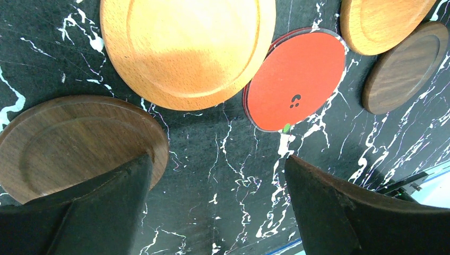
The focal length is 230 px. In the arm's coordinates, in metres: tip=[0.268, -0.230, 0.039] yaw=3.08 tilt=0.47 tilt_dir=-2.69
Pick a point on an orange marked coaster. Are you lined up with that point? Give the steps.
Orange marked coaster: at (294, 82)
Where the gripper would land: (204, 135)
Offset right in the picture: about 0.071 m
Offset up in the picture: about 0.029 m
Picture right, in the arm's axes = (cos(yaw), sin(yaw)) = (cos(3.08), sin(3.08)) = (-0.998, 0.062)
Picture up, in the arm's axes = (-sin(yaw), cos(yaw)) = (-0.062, -0.998)
Move = offset right * picture right + offset up * picture up = 0.071 * (-0.998, 0.062) + 0.029 * (-0.062, -0.998) = (-0.073, -0.025) m
Goal = tip + move = (0.268, -0.230) + (-0.073, -0.025) = (0.195, -0.255) m
Length of the move = sqrt((-0.073)^2 + (-0.025)^2) = 0.077 m
Lined up (within 0.02 m)? 0.077 >= 0.02, so no
